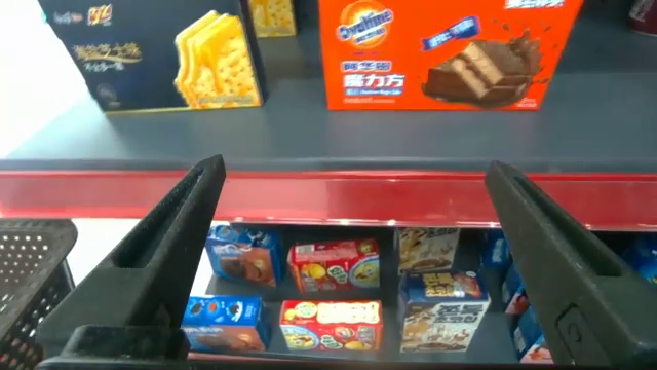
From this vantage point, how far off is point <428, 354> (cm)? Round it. 50 cm.
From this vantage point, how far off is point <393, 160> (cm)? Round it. 22 cm.
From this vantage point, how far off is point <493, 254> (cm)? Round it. 57 cm.
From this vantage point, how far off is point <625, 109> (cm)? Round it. 26 cm.
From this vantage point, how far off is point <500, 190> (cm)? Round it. 12 cm.
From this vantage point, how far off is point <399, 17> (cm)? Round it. 20 cm.
